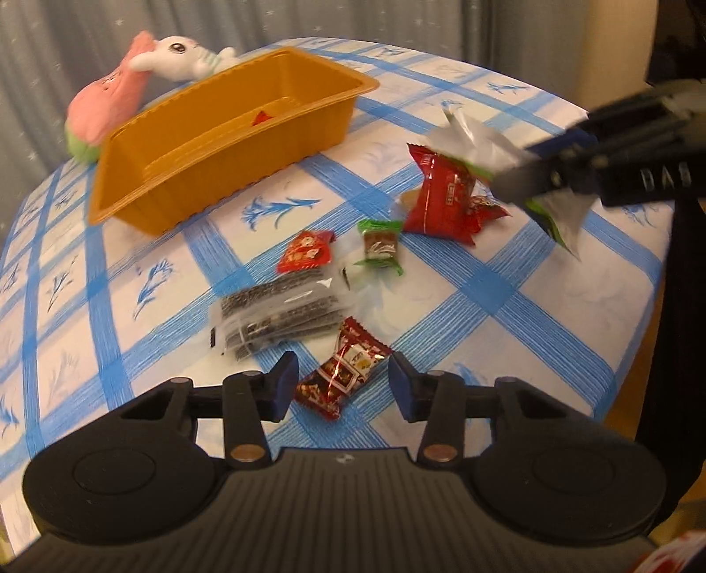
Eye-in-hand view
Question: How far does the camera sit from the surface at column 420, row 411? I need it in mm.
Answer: 93 millimetres

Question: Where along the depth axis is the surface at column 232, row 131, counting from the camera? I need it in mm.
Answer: 358 millimetres

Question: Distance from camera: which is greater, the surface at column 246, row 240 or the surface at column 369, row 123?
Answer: The surface at column 369, row 123

